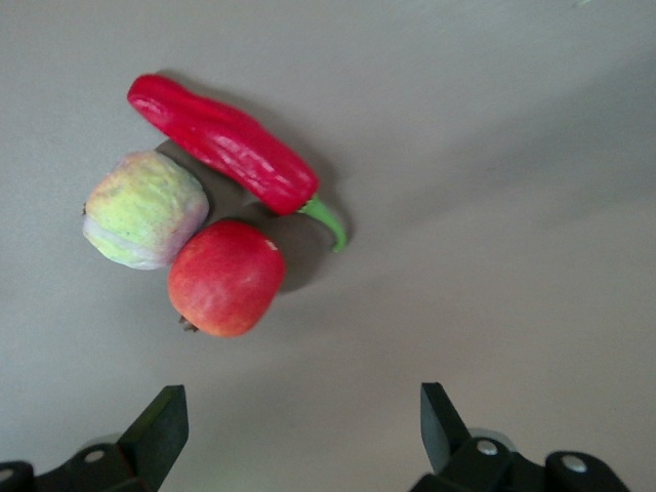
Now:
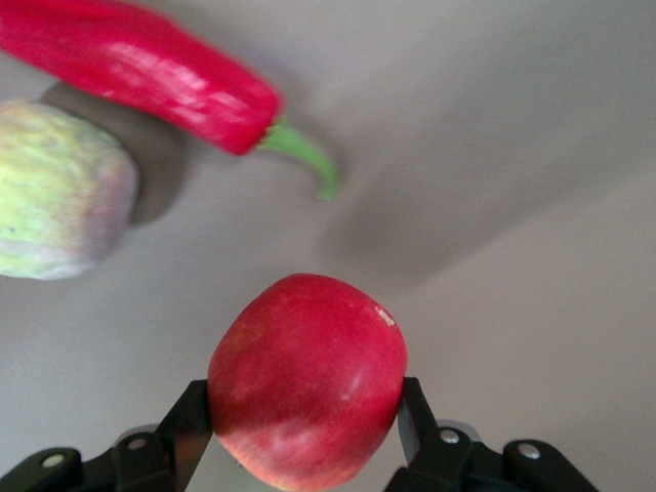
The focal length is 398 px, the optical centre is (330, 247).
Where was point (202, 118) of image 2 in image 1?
[265, 190]
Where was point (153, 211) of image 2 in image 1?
hidden
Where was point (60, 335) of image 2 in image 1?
[116, 308]
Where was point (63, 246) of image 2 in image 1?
[153, 249]
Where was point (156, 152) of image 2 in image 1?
[224, 195]
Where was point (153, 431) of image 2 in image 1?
on the gripper
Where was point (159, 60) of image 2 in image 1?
[246, 150]
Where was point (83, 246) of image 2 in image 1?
[164, 252]
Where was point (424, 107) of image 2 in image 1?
[416, 206]
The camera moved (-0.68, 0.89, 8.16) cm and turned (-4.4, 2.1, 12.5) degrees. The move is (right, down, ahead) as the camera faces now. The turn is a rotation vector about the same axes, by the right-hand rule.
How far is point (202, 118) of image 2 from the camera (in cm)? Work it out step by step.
In image 1: (265, 190)
Lens distortion: small
Corrected for the turn = (265, 190) rotated by (4.4, -2.1, -12.5) degrees = (235, 176)
Parallax in y = 176 - 118 = 58 px
Pixels from centre = 176 - 247 = -71 px
Depth = (focal length * move down - pixels from centre * move ahead) / parallax = (398 * 0.89 - (-71) * 8.16) / 58 = (354.22 - (-579.36)) / 58 = 933.58 / 58 = 16.1 cm
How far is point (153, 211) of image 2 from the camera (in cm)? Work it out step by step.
In image 1: hidden, so can't triangulate
Estimated depth: about 22.5 cm
